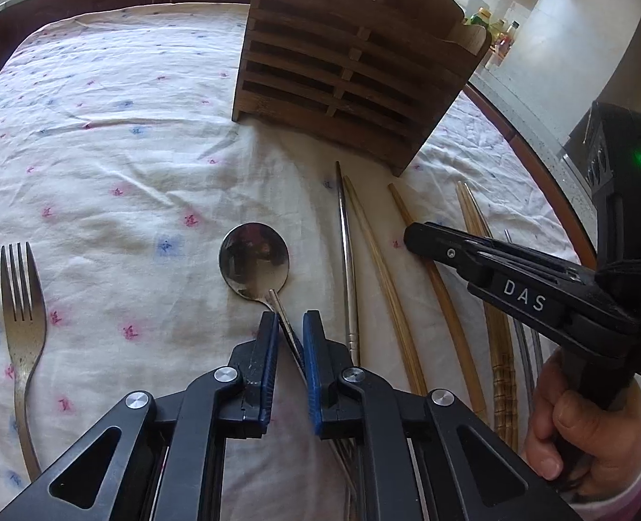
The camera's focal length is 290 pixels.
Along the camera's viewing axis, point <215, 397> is 69 mm out.
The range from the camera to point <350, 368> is 86 mm.
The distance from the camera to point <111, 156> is 136 mm.
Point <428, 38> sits 129 mm from the camera.
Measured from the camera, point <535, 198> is 339 mm away.
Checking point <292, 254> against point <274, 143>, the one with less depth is point <292, 254>.
